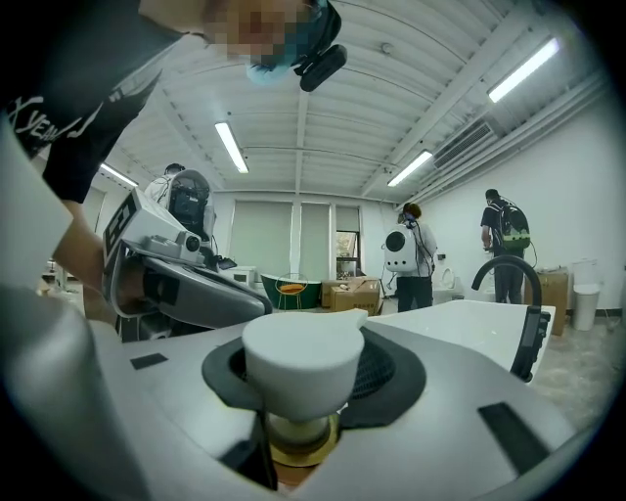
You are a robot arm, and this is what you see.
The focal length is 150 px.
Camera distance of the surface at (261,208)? Its depth is about 4.113 m.
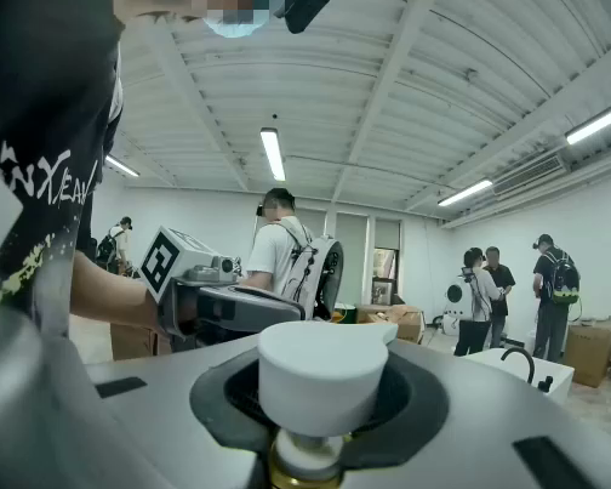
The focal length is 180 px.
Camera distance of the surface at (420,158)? Its depth is about 2.512 m.
